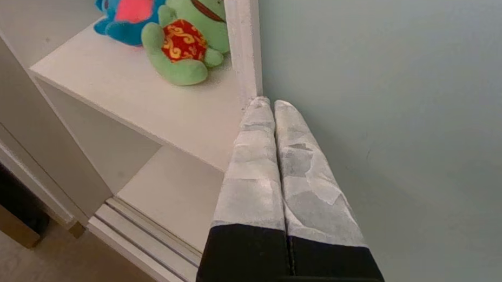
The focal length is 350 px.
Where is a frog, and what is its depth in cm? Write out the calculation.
Pixel: (185, 41)
Edges: (161, 6), (220, 65)
Apparent size = √((220 − 161)² + (65 − 6)²) = 83 px
Real size ≈ 12.4 cm
Depth = focal length × real size ÷ apparent size = 350 × 12.4 ÷ 83 = 52.3 cm
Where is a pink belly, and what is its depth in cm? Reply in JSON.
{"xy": [134, 8], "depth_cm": 57.4}
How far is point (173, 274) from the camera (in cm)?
81.3
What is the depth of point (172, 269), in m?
0.817
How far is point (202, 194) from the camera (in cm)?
92.9
